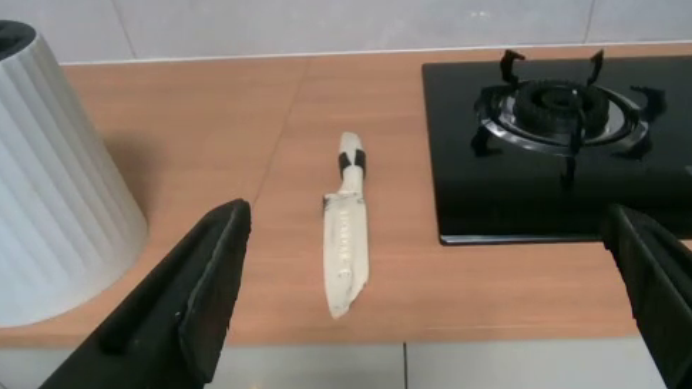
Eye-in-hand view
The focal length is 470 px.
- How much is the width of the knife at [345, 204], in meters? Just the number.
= 0.039
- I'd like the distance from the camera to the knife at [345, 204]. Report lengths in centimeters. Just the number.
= 46.1
